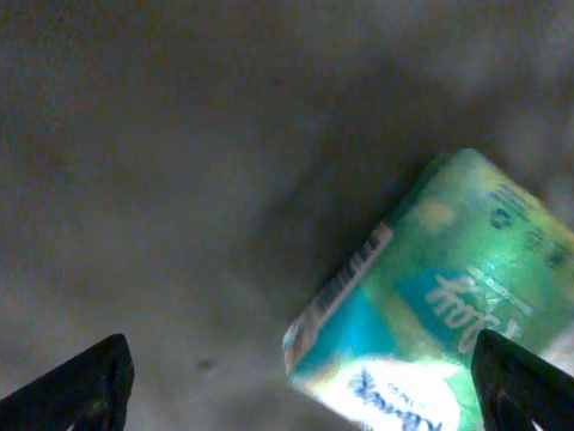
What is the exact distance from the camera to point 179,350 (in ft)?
0.428

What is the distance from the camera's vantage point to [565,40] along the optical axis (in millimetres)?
103

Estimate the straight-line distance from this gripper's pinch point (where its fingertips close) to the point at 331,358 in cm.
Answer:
0.8

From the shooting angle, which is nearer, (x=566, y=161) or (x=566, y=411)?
(x=566, y=411)

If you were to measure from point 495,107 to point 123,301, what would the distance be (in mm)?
128

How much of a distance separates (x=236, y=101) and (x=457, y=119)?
6.4cm

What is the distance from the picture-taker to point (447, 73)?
10.7 centimetres

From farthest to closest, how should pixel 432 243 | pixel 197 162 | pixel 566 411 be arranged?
pixel 197 162, pixel 432 243, pixel 566 411

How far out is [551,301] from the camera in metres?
0.090

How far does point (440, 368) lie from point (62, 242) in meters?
0.115

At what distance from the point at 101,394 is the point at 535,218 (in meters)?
0.106

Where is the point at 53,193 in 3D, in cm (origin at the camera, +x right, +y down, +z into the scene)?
(-7.0, -0.7, 12.0)

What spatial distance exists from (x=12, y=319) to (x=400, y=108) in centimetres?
13.8

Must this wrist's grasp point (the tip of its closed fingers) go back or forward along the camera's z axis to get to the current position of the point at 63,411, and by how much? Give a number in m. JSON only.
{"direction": "back", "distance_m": 0.022}

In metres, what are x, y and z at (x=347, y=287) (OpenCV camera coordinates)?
(0.015, 0.018, 0.097)

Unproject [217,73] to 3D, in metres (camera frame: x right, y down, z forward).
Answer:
(-0.020, -0.040, 0.110)

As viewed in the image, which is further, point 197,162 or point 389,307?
point 197,162

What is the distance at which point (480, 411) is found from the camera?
0.292 feet

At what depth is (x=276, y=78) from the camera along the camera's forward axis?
0.110 metres

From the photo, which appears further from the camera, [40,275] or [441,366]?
[40,275]

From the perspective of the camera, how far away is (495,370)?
0.080m

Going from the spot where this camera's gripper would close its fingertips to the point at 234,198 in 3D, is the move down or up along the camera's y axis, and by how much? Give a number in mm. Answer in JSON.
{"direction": "up", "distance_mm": 39}

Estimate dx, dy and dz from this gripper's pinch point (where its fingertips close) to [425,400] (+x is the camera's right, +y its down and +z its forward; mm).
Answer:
(32, 13, 2)

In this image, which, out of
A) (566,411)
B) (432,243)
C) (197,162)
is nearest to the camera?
(566,411)

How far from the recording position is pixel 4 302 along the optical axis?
0.419 ft

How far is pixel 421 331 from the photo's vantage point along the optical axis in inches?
3.65

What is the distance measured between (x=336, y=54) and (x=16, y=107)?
0.093m
